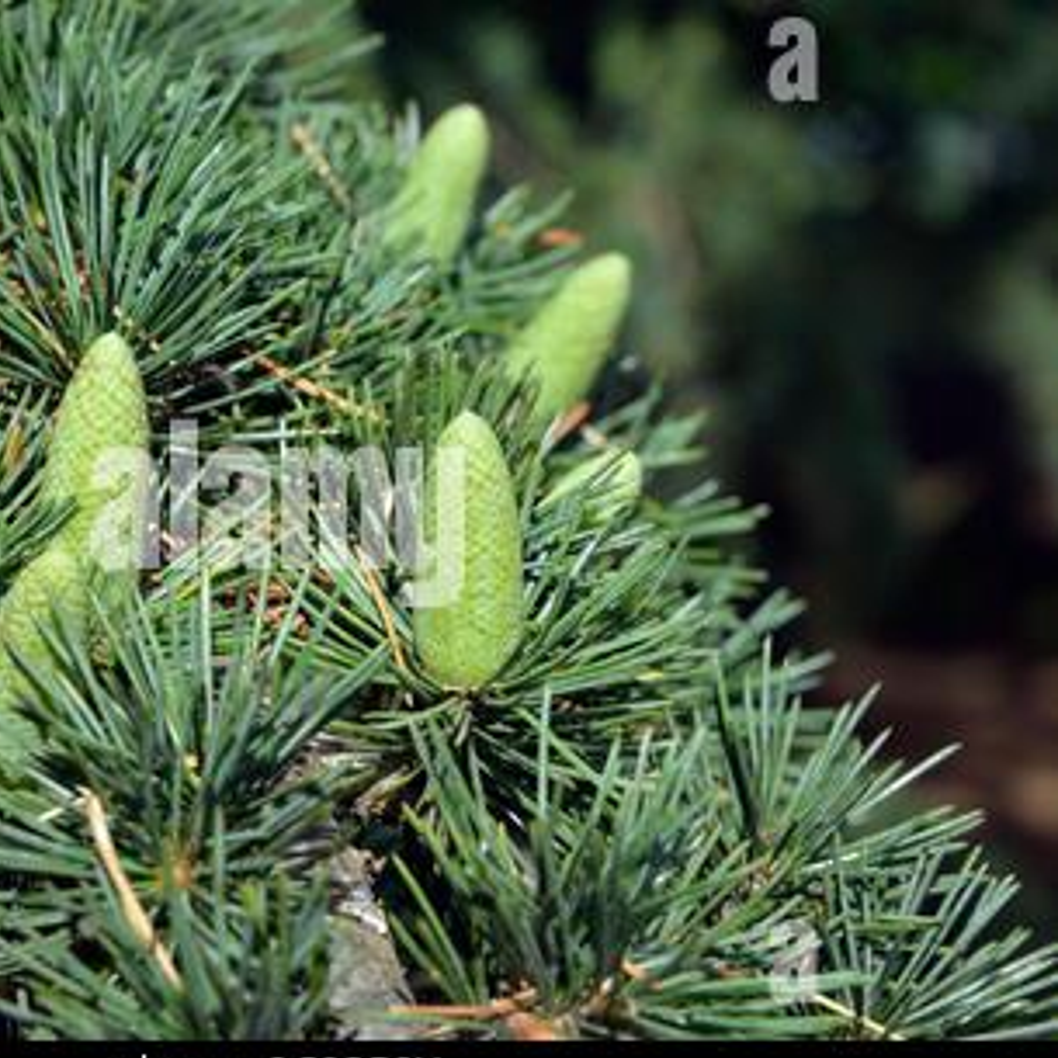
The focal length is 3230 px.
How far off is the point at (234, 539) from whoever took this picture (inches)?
21.9
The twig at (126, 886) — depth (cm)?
49.2
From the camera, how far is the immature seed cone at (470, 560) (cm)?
52.7
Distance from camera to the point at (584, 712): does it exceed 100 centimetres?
No
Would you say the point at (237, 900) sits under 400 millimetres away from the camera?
No
